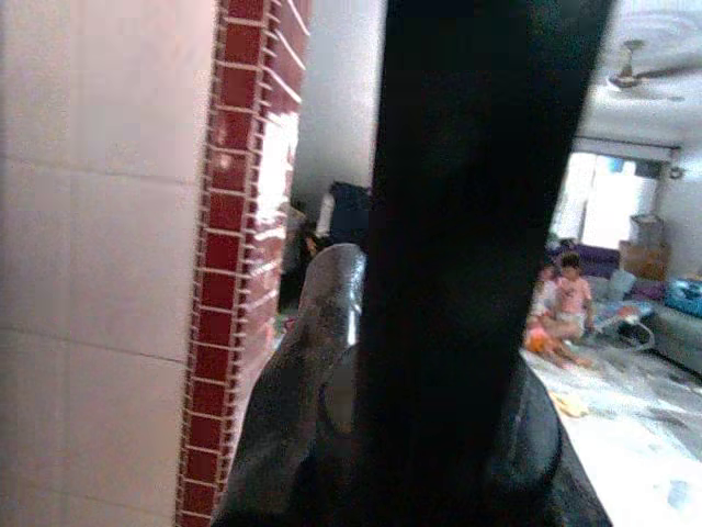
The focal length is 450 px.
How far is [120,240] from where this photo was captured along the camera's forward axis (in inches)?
23.33

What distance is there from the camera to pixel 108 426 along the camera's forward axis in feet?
2.081

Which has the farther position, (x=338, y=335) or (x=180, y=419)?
(x=180, y=419)

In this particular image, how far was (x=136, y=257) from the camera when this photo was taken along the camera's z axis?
1.941 feet

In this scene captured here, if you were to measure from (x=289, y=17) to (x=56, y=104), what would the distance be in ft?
1.043

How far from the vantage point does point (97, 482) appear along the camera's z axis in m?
0.650

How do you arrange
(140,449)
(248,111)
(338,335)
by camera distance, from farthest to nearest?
(140,449)
(248,111)
(338,335)

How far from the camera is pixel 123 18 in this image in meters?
0.538

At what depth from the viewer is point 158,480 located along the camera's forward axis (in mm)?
630

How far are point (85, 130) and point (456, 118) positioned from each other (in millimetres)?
651

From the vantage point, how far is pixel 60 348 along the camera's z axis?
0.630 m

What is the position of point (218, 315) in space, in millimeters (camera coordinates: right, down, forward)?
(-174, 72, 577)

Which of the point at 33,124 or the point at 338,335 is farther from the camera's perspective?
the point at 33,124

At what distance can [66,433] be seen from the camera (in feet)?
2.124

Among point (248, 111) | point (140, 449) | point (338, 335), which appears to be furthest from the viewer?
point (140, 449)

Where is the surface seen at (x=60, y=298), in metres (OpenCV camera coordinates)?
(-0.406, 0.053, 0.619)

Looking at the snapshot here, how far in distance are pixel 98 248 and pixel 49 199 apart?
3.60 inches

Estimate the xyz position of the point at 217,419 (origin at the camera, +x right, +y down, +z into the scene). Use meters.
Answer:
(-0.182, 0.214, 0.597)

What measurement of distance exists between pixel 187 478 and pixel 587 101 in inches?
27.64

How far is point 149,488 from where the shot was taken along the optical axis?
2.082 feet

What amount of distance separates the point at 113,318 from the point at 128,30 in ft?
1.209

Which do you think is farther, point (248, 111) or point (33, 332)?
point (33, 332)

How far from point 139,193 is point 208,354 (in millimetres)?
225
